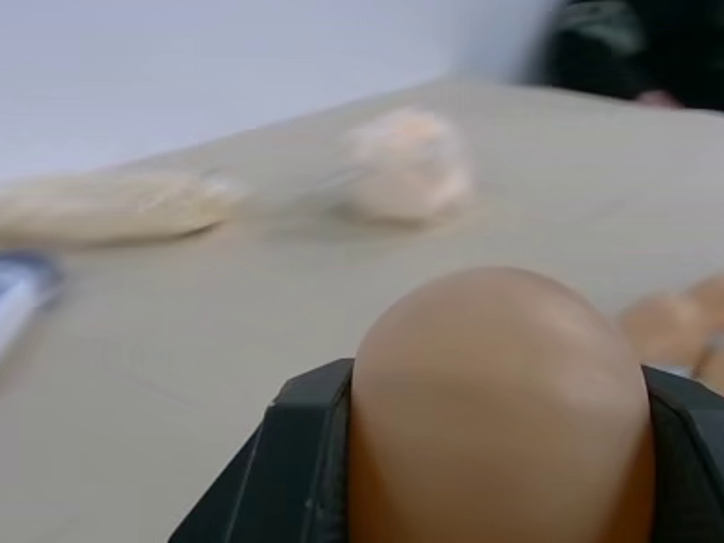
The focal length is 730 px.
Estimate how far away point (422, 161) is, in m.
0.53
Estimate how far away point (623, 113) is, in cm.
84.8
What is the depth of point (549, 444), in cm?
7.9
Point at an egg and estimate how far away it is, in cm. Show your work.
Pixel: (501, 466)
Edges: (349, 461), (652, 461)
Size in the image = 652 − 349 = 303 px
Real size ≈ 3.5 cm
Distance from the camera = focal length × real size ÷ size in the image = 730 × 3.5 ÷ 303 = 8.4 cm
